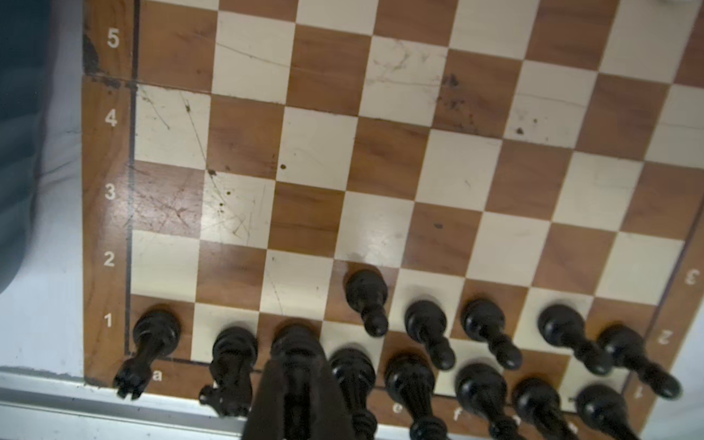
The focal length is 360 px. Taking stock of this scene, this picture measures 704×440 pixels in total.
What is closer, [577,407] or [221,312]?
[221,312]

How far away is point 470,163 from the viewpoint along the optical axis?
13.5 cm

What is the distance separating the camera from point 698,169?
0.148 metres

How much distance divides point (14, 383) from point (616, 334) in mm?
264

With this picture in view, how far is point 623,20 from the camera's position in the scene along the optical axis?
126mm

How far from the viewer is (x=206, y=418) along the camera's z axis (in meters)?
0.181

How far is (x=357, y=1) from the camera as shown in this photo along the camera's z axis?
0.111m

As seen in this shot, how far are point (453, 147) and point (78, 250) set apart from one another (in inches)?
6.14

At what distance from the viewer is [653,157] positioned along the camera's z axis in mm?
144

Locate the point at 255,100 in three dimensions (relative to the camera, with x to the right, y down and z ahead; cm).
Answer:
(-3.3, -3.8, 11.6)

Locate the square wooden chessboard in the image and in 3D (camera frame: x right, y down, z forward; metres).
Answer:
[405, 119], at (0.017, -0.033, 0.126)

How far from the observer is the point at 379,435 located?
0.648 feet

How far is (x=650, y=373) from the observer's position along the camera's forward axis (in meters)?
0.152

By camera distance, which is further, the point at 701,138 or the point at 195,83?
the point at 701,138

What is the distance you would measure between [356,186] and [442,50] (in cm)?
5.1

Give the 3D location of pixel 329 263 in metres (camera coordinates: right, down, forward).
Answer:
(-0.010, 0.015, 0.140)

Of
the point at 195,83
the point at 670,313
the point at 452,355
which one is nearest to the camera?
the point at 195,83

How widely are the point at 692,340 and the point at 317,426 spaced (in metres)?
0.198
